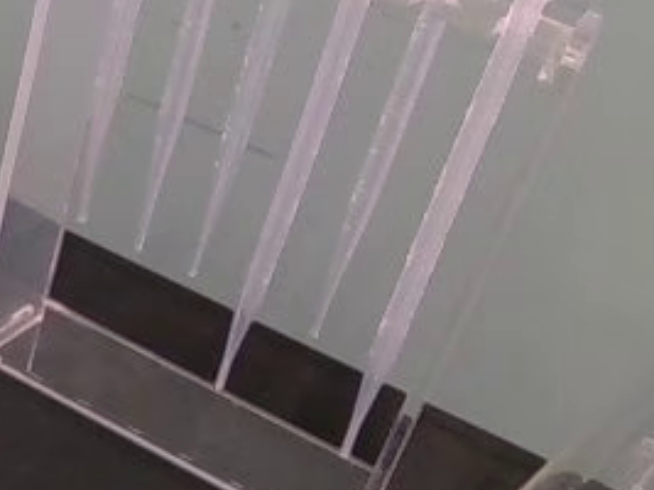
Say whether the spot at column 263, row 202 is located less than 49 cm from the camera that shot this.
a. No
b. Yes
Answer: a.
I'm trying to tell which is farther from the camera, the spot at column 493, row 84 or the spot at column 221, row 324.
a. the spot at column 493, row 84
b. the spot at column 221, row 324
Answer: b.
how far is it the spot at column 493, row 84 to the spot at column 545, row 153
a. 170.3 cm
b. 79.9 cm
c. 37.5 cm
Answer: c.
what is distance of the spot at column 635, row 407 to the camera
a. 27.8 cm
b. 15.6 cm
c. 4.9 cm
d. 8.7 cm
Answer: a.
